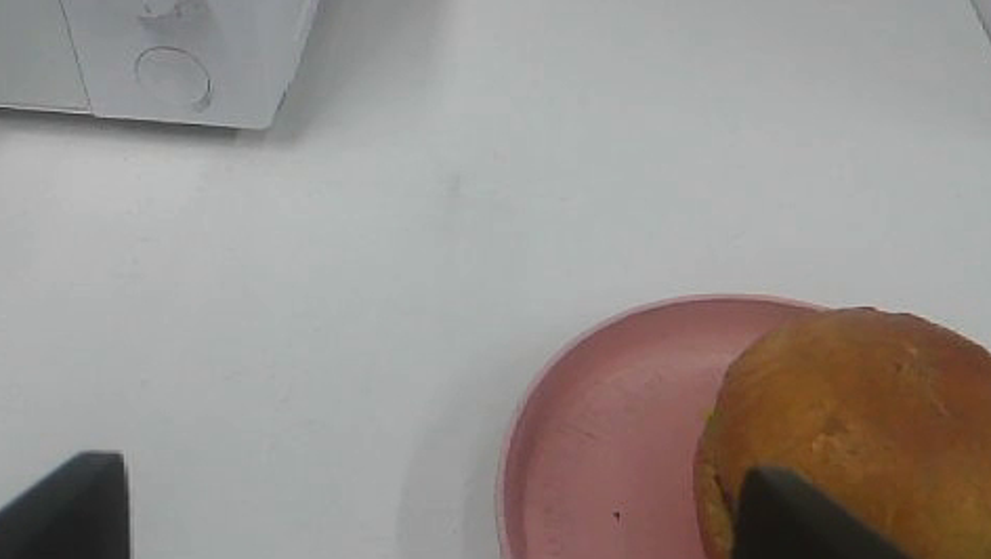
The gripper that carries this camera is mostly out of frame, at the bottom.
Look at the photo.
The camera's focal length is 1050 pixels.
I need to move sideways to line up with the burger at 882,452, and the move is 0.128 metres to the right.
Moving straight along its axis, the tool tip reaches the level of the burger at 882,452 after 0.156 metres.
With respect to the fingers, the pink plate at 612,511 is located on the right.
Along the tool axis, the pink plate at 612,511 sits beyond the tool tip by 0.231 metres.
